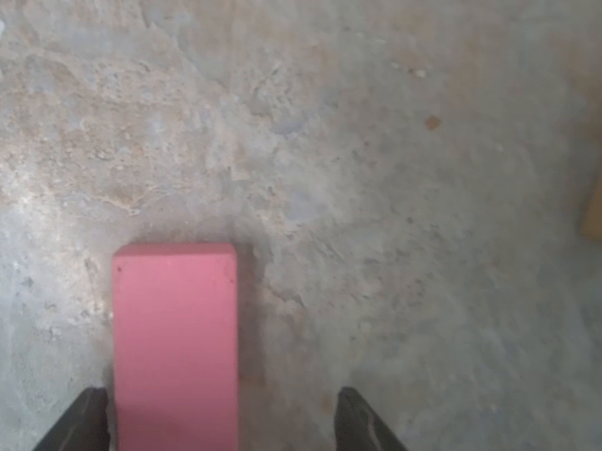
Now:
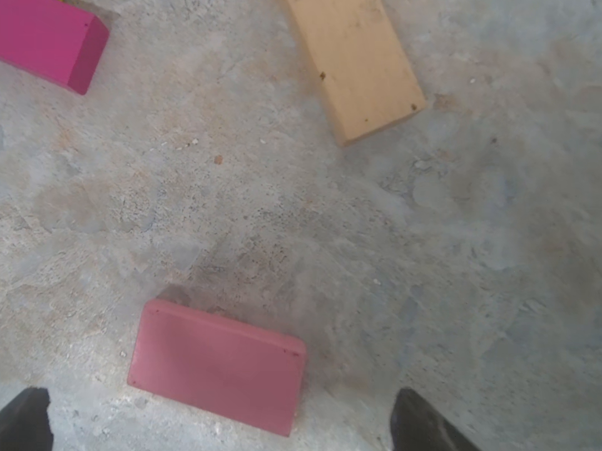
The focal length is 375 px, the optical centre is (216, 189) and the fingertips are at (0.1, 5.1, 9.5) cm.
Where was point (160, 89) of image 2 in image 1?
out of view
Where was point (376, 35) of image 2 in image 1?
out of view
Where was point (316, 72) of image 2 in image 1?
out of view
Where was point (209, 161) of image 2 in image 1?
[419, 115]
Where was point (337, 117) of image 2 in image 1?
out of view
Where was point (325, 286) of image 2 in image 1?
[437, 370]
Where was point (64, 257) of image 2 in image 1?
[144, 75]
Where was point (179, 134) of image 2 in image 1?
[409, 46]
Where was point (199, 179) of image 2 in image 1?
[390, 126]
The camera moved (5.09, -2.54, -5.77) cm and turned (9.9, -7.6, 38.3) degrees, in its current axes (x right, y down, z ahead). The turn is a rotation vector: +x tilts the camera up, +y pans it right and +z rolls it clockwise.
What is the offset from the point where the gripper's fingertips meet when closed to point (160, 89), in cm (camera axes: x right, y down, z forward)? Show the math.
Same point in image 1: out of view, so can't triangulate
Depth by eye: about 16.0 cm
Right of the camera: about -2.4 cm
Down from the camera: about -4.0 cm
From the fingertips = (right, down, depth) - fingertips = (-2.4, -4.0, 16.0) - (0.1, 5.1, 9.5) = (-2.5, -9.1, 6.5) cm
If I closed now, would that point be between the fingertips? no
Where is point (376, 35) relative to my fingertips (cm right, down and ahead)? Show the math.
Same point in image 1: out of view, so can't triangulate
Depth by eye: about 13.4 cm
Right of the camera: about 5.8 cm
Down from the camera: about -5.2 cm
From the fingertips = (right, down, depth) - fingertips = (5.8, -5.2, 13.4) - (0.1, 5.1, 9.5) = (5.7, -10.3, 3.9) cm
If I closed now, would that point be between the fingertips? no
